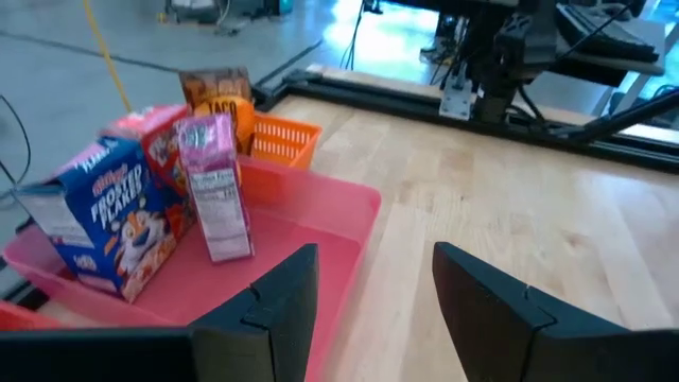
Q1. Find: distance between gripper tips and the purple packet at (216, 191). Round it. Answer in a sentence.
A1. The Euclidean distance from the gripper fingertips to the purple packet at (216, 191) is 0.19 m.

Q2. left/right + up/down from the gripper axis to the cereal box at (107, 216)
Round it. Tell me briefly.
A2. Move 0.18 m left and 0.05 m down.

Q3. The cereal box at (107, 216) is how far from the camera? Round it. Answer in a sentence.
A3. From where the picture was taken, the cereal box at (107, 216) is about 0.25 m away.

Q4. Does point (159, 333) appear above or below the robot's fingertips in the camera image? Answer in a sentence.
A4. Point (159, 333) appears below the robot's fingertips in the camera image.

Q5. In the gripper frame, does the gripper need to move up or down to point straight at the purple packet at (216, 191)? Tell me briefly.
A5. You'd move down.

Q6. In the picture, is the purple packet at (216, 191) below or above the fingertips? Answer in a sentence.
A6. The purple packet at (216, 191) appears above the fingertips in the picture.

